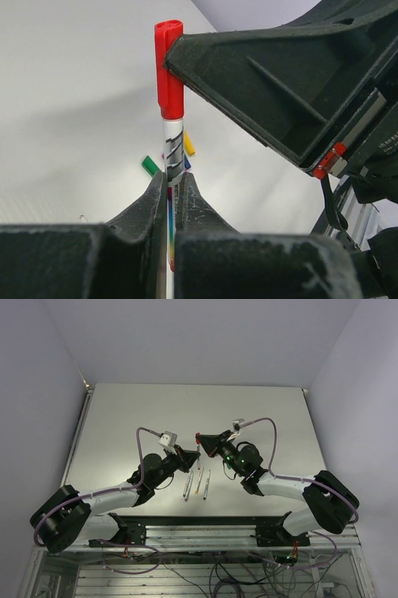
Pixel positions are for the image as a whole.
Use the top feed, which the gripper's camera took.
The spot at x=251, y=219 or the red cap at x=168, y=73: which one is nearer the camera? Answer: red cap at x=168, y=73
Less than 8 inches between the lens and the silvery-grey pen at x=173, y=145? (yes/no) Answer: yes
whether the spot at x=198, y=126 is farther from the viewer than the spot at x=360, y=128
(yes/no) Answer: yes
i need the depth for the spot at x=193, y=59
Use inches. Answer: 4.4
